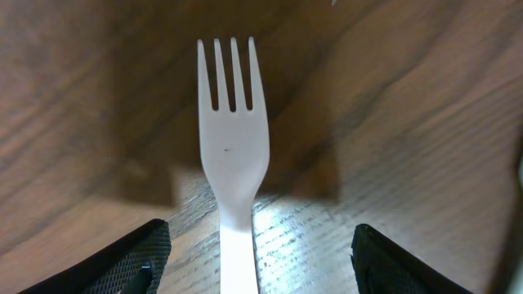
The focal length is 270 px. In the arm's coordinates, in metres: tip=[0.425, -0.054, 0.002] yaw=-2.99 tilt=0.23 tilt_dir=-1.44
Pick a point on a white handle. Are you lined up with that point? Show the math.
White handle: pixel (239, 282)
Going straight down, the gripper lands at: (258, 223)
Error right in the picture ~ -0.008 m
Error up in the picture ~ -0.027 m
Picture right, in the arm's axes = (cos(yaw), sin(yaw)) = (cos(-2.99), sin(-2.99)) = (-0.989, -0.151)
Picture up, in the arm's axes = (-sin(yaw), cos(yaw)) = (0.151, -0.989)
Move = error right * picture right + error up * picture up = -0.008 * (-0.989, -0.151) + (-0.027) * (0.151, -0.989) = (0.004, 0.028) m
Target = tip + move = (0.425, -0.054) + (0.004, 0.028) = (0.429, -0.026) m
Length of the move = sqrt(0.004**2 + 0.028**2) = 0.028 m
Lined up (within 0.02 m)? 0.028 >= 0.02, so no
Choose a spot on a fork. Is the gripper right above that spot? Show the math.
Fork: pixel (233, 131)
Going straight down, the gripper lands at: (258, 223)
Error right in the picture ~ -0.009 m
Error up in the picture ~ 0.039 m
Picture right, in the arm's axes = (cos(yaw), sin(yaw)) = (cos(-2.99), sin(-2.99)) = (-0.989, -0.151)
Picture up, in the arm's axes = (-sin(yaw), cos(yaw)) = (0.151, -0.989)
Move = error right * picture right + error up * picture up = -0.009 * (-0.989, -0.151) + 0.039 * (0.151, -0.989) = (0.015, -0.037) m
Target = tip + move = (0.425, -0.054) + (0.015, -0.037) = (0.440, -0.091) m
Length of the move = sqrt(0.015**2 + (-0.037)**2) = 0.040 m
Lined up (within 0.02 m)? 0.040 >= 0.02, so no
